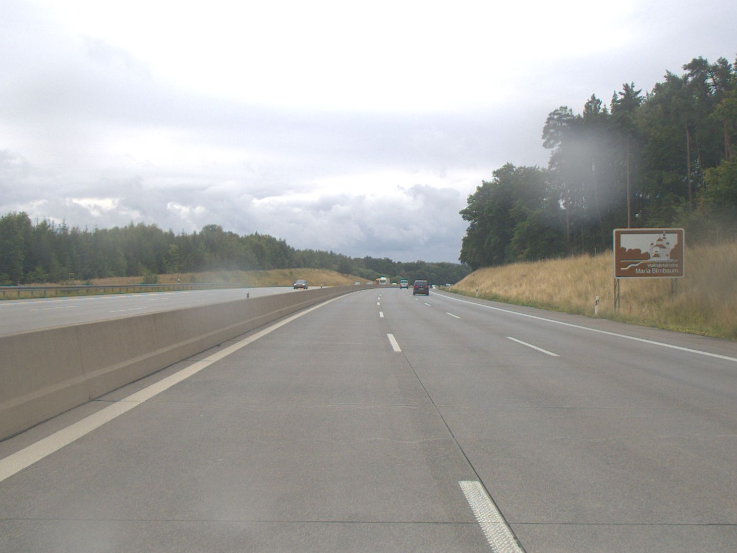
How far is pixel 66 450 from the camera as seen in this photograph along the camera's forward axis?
7.14 m

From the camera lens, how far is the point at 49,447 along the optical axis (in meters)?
7.34

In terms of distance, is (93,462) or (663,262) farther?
(663,262)

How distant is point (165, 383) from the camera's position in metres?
11.7

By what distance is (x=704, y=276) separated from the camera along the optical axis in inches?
1535

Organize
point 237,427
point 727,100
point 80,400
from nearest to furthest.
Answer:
point 237,427 < point 80,400 < point 727,100

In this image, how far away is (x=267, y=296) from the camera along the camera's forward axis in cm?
2953

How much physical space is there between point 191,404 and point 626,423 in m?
5.13

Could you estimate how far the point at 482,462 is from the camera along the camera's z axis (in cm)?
683

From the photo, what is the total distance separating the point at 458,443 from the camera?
762 cm

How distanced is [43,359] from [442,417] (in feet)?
14.6

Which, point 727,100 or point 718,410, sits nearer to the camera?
point 718,410

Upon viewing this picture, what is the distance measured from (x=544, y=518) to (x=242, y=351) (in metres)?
12.4

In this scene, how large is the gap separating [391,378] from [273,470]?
6.30 metres

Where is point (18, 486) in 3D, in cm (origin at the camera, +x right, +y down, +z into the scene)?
(-254, 145, 589)

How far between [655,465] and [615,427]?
174 centimetres

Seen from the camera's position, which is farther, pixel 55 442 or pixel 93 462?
pixel 55 442

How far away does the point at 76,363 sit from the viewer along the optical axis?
9742 mm

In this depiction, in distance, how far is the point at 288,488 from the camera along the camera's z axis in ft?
19.3

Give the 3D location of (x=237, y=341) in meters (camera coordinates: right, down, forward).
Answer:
(-3.20, 1.51, 19.62)

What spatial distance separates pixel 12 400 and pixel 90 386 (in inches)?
82.5

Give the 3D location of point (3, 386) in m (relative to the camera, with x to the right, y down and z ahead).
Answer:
(-3.49, 1.00, 7.77)

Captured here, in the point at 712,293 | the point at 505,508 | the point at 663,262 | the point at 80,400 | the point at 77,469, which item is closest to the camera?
the point at 505,508
